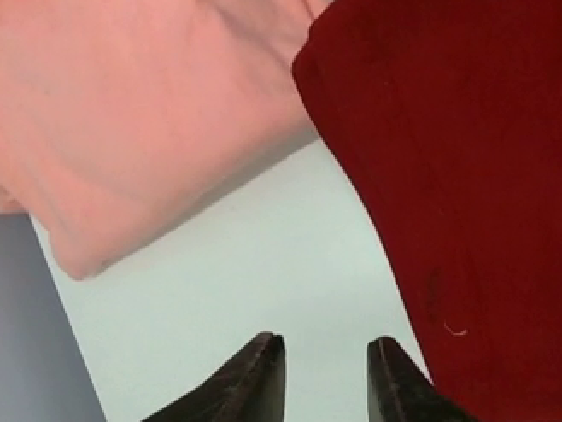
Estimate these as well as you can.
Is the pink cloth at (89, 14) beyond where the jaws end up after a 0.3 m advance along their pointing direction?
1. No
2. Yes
1
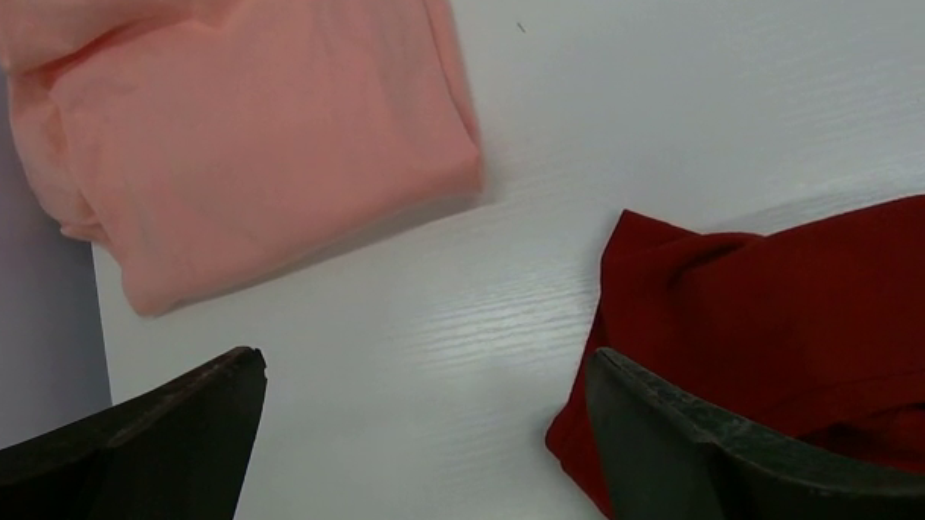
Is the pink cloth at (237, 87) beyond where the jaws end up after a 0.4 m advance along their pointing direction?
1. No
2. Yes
1
